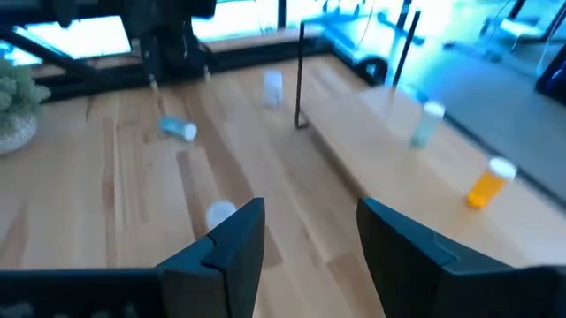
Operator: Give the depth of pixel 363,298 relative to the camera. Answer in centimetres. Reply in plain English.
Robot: From the lens, pixel 363,298 is about 30.5 centimetres away.
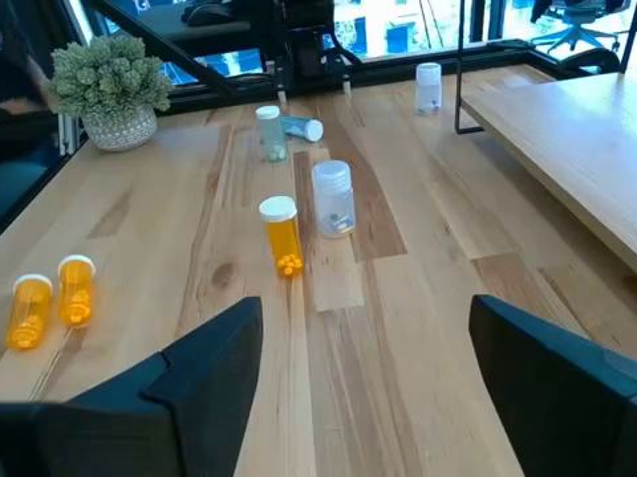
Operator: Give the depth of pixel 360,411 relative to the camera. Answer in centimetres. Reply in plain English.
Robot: From the lens, pixel 360,411 is about 24.3 centimetres away.
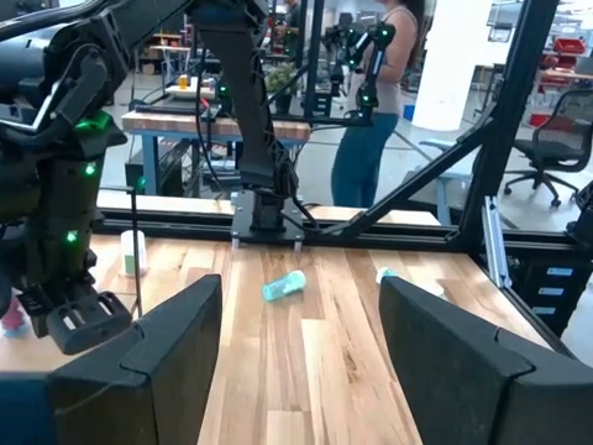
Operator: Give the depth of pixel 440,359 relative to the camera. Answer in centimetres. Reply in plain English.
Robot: From the lens, pixel 440,359 is about 7.9 centimetres away.
